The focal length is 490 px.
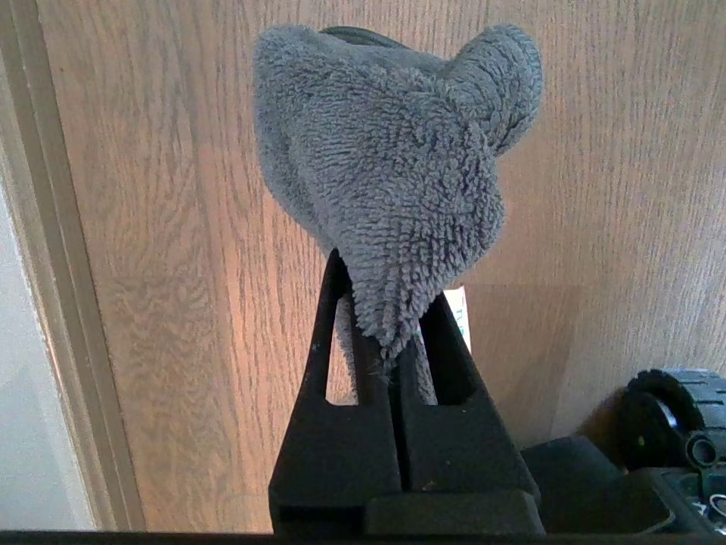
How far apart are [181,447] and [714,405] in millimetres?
546

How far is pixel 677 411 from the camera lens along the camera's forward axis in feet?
1.550

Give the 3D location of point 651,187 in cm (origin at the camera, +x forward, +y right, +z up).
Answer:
(47.1, 26.7, 7.9)

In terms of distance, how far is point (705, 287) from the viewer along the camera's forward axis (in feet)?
1.678

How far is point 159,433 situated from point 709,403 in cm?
56.0

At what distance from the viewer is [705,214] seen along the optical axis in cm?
48.3

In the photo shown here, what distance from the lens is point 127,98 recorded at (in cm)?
41.5

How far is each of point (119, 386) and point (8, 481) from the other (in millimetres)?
139

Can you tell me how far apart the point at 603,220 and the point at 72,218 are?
0.503m

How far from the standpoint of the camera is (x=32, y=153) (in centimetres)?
39.5

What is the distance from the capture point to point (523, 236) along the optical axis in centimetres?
48.4

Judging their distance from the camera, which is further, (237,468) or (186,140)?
(237,468)

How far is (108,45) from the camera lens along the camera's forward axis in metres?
0.399

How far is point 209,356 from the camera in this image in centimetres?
51.6

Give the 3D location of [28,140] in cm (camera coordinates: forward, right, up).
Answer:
(39.0, -27.8, 11.0)

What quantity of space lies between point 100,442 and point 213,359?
153mm

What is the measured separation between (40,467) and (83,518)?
0.101 meters

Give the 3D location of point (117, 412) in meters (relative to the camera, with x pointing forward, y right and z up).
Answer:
(0.530, -0.276, -0.157)

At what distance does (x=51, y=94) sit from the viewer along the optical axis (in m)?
0.408

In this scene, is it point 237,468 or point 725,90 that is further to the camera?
point 237,468

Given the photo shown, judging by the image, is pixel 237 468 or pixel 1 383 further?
pixel 237 468
